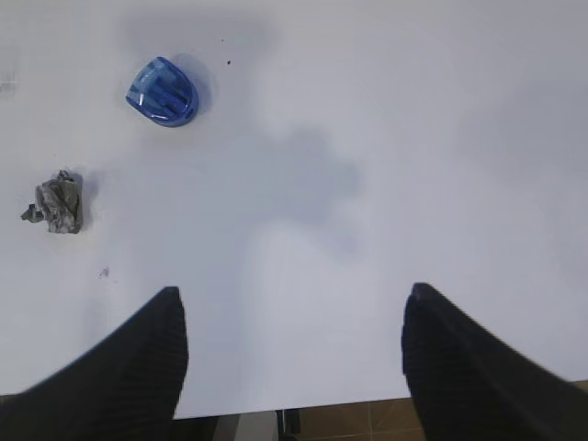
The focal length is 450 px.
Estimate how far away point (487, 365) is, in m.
0.08
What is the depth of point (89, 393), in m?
0.07
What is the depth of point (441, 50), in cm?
29.5
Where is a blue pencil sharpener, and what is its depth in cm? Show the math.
Location: (162, 92)
Edge pixels: (139, 74), (193, 117)
Apparent size = sqrt((193 - 139)^2 + (117 - 74)^2) = 69 px
Actual size: about 4.1 cm
Depth = focal length * actual size / apparent size = 450 * 4.1 / 69 = 26.7 cm
